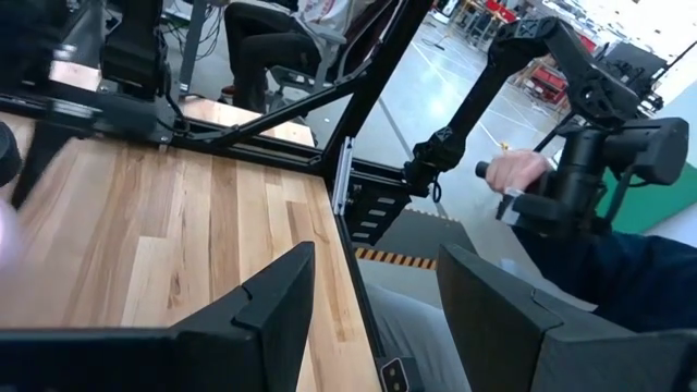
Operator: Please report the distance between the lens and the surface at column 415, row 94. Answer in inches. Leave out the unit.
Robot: 170.1
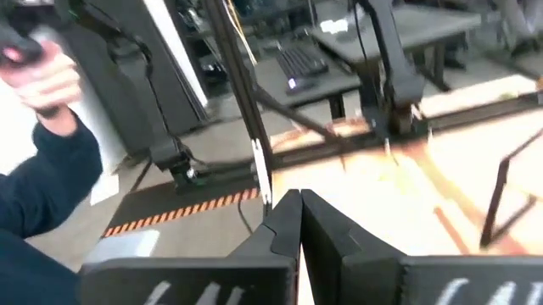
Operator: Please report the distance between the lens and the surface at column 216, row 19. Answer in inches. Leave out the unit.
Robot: 21.2
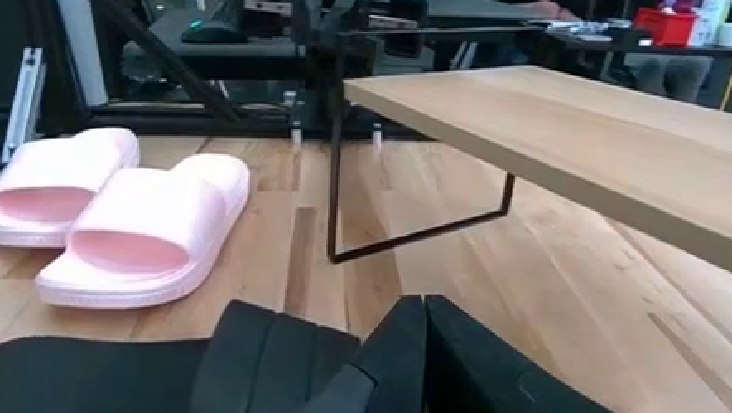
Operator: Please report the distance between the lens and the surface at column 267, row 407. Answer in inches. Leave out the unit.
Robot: 8.7
